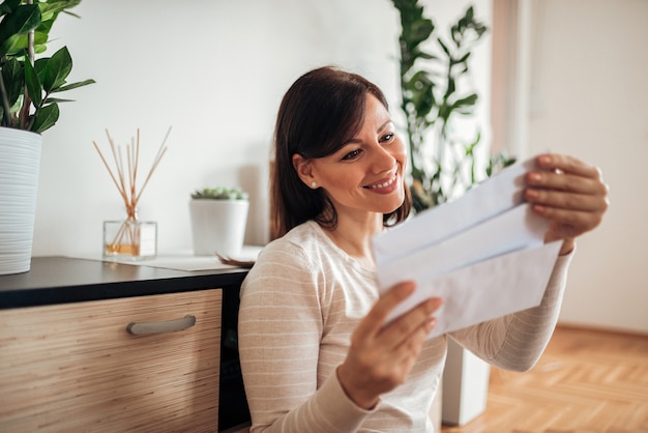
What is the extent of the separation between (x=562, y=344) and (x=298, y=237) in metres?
3.34

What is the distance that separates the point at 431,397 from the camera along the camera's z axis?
1234 millimetres

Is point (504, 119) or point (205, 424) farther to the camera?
point (504, 119)

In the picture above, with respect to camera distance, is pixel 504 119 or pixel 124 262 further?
pixel 504 119

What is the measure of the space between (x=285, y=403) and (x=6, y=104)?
70cm

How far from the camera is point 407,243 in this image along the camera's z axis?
77 cm

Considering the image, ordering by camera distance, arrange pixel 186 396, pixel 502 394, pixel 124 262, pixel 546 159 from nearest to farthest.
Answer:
1. pixel 546 159
2. pixel 186 396
3. pixel 124 262
4. pixel 502 394

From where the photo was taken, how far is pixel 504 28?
4.60 metres

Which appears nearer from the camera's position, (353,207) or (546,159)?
(546,159)

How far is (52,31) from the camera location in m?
1.48

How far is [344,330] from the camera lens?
1.14 metres

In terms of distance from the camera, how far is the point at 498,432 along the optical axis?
2.44m

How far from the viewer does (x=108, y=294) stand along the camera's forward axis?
103 cm

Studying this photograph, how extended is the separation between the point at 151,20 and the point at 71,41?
0.92 feet

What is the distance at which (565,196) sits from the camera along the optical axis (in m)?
0.87

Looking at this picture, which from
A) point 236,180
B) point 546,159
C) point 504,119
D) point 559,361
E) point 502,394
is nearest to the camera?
point 546,159

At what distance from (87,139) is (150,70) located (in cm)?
29

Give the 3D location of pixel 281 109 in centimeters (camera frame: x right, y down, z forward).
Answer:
(-9, -22, 129)

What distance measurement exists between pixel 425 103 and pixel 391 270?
1925mm

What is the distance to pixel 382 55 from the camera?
114 inches

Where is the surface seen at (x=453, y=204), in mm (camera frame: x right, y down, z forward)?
(164, -15, 795)

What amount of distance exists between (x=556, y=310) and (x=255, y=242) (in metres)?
1.18

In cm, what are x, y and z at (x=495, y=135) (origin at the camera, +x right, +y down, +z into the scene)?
(127, -60, 468)
